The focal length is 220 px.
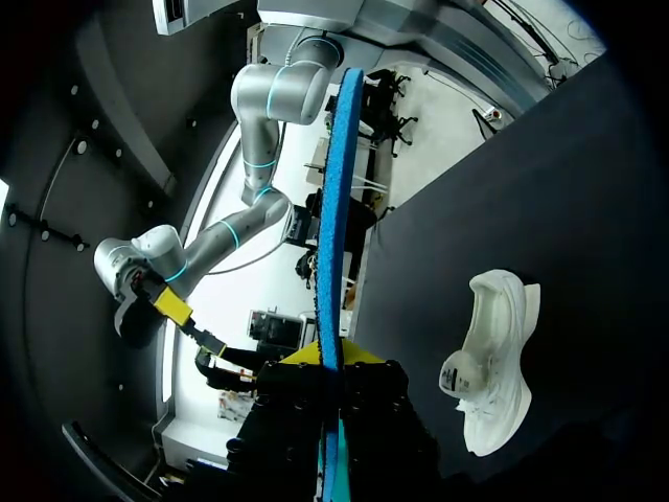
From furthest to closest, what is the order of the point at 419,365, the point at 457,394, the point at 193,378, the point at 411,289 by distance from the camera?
the point at 193,378, the point at 411,289, the point at 419,365, the point at 457,394

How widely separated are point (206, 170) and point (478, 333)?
3456 millimetres

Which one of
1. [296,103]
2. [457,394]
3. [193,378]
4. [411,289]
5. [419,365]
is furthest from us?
[193,378]

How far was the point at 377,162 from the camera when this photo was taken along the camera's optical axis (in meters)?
3.685

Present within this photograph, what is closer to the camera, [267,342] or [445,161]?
[445,161]

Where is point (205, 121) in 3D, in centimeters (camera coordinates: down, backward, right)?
(-224.4, -272.6, -212.3)

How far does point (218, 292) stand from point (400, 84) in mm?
4894

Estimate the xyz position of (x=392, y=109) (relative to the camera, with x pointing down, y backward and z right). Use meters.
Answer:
(-2.734, -3.341, 1.110)

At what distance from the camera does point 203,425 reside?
230.9cm

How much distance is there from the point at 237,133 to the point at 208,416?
4575 mm

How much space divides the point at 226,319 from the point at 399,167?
3186 millimetres

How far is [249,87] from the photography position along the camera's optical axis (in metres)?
0.299

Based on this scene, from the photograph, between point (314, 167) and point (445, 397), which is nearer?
point (445, 397)

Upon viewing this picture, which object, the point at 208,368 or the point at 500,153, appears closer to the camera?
the point at 500,153

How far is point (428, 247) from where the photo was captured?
0.563m

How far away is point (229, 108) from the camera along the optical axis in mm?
2894

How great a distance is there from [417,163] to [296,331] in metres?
2.452

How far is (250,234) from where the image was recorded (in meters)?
0.600

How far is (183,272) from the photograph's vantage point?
41.9 cm

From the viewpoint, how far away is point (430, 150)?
78.20 inches

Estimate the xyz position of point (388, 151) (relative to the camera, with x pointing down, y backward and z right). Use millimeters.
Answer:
(-1731, -3265, 913)

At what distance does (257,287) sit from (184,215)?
148.0 cm

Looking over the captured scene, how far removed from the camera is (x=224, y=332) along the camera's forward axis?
275.2 cm
